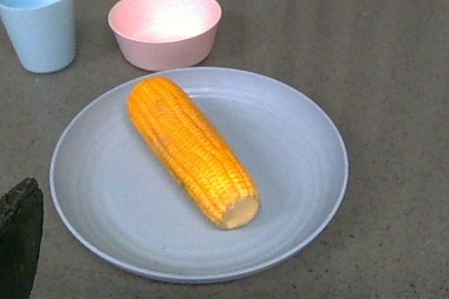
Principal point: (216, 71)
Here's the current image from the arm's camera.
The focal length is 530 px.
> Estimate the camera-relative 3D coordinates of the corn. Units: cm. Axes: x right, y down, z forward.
(-3.8, 3.6, 41.0)
